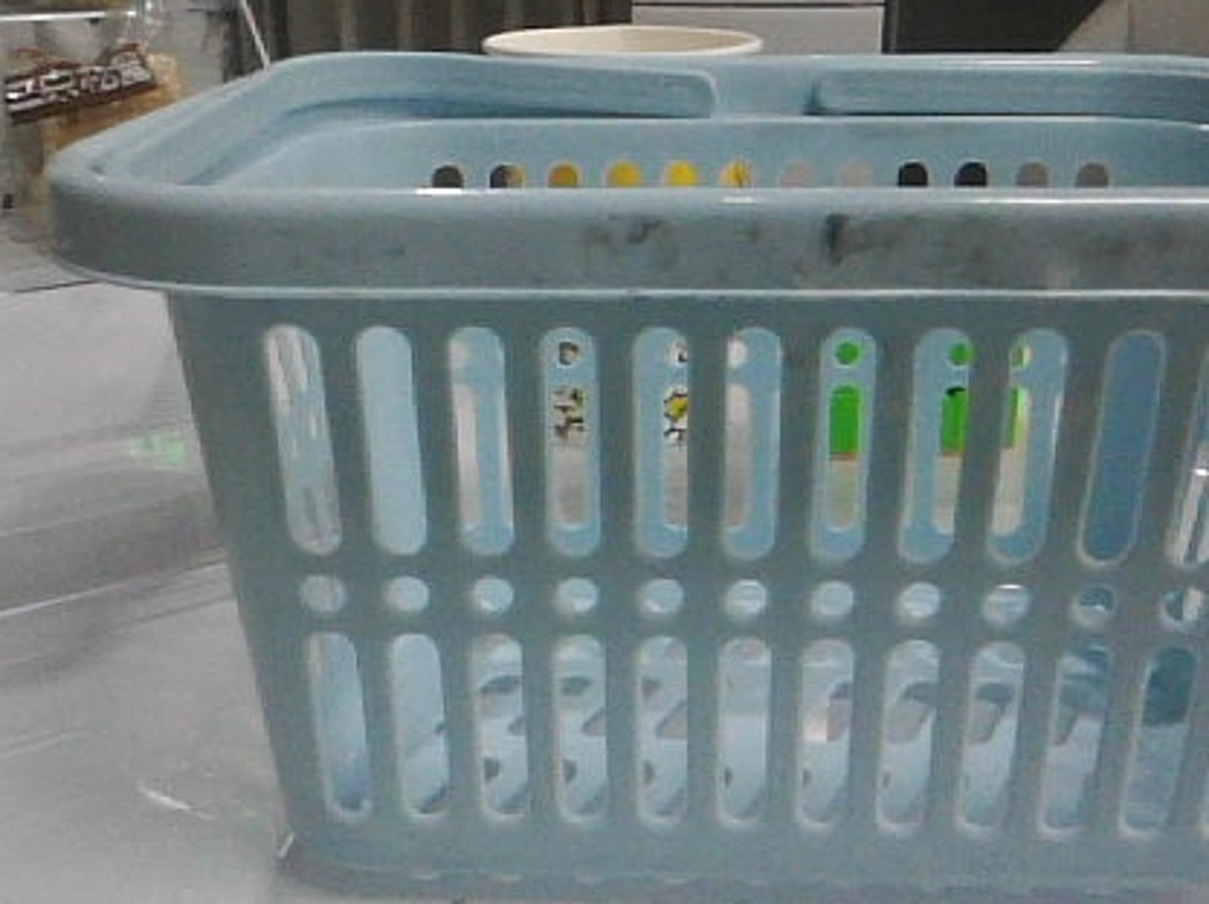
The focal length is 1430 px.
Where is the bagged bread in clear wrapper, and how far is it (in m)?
(56, 99), 0.543 m
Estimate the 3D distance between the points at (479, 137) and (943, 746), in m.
0.257
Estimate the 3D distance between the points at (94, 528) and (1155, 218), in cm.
44.8
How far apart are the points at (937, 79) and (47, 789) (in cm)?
34.8
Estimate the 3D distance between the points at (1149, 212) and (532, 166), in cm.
25.7
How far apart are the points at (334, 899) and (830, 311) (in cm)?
19.8
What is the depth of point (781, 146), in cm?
46.4
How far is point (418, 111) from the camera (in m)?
0.468
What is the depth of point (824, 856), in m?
0.348
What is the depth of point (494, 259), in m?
0.264
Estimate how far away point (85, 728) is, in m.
0.439
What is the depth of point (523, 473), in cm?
30.5
